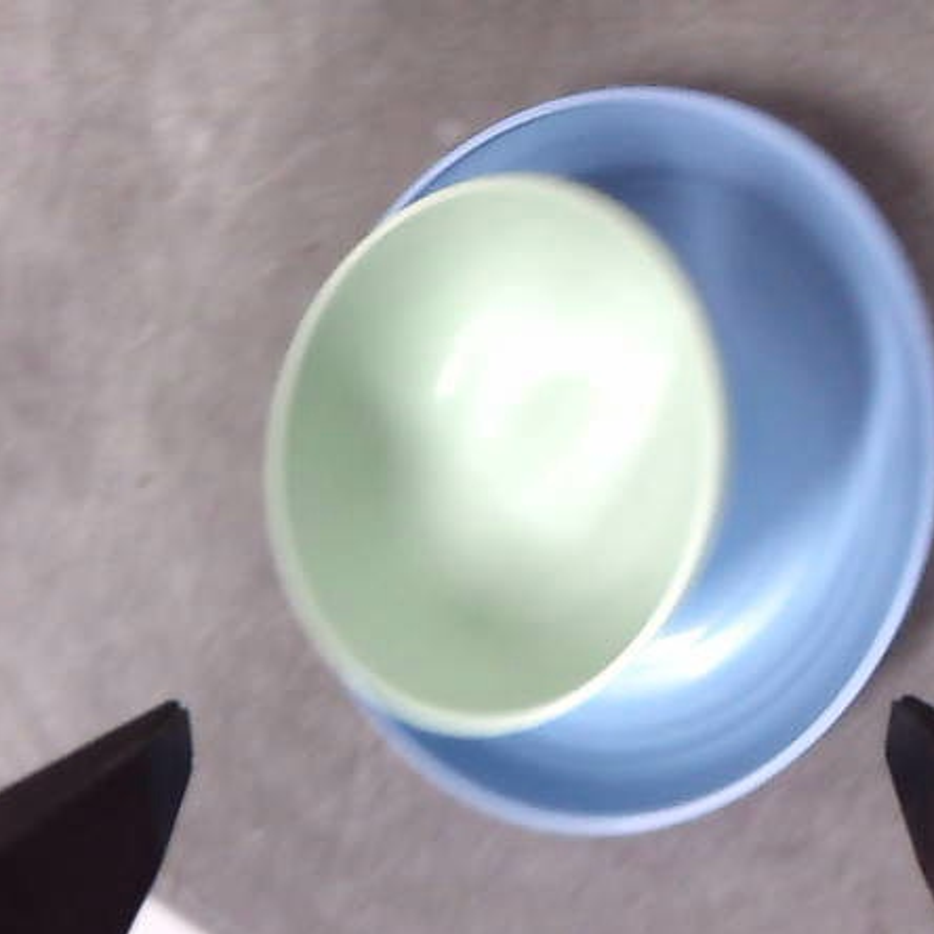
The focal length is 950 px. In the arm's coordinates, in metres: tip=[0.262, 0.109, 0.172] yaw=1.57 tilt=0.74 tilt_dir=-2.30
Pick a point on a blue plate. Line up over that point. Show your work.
Blue plate: pixel (789, 615)
Going straight down, the gripper lands at: (832, 669)
Offset right in the image ~ -0.016 m
Offset up in the image ~ 0.013 m
Image right, in the arm's axes = (cos(yaw), sin(yaw)) = (cos(1.57), sin(1.57)) = (0.001, 1.000)
Image up, in the arm's axes = (-sin(yaw), cos(yaw)) = (-1.000, 0.001)
Move = offset right * image right + offset up * image up = -0.016 * (0.001, 1.000) + 0.013 * (-1.000, 0.001) = (-0.013, -0.016) m
New position = tip + move = (0.262, 0.109) + (-0.013, -0.016) = (0.249, 0.093) m
Distance to move = sqrt((-0.013)**2 + (-0.016)**2) = 0.021 m
Already lined up (within 0.02 m)? 0.021 >= 0.02, so no
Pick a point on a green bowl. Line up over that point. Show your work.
Green bowl: pixel (495, 447)
Going straight down, the gripper lands at: (832, 669)
Offset right in the image ~ -0.107 m
Offset up in the image ~ 0.063 m
Image right, in the arm's axes = (cos(yaw), sin(yaw)) = (cos(1.57), sin(1.57)) = (0.001, 1.000)
Image up, in the arm's axes = (-sin(yaw), cos(yaw)) = (-1.000, 0.001)
Move = offset right * image right + offset up * image up = -0.107 * (0.001, 1.000) + 0.063 * (-1.000, 0.001) = (-0.063, -0.107) m
New position = tip + move = (0.262, 0.109) + (-0.063, -0.107) = (0.199, 0.002) m
Distance to move = sqrt((-0.063)**2 + (-0.107)**2) = 0.124 m
Already lined up (within 0.02 m)? 0.124 >= 0.02, so no
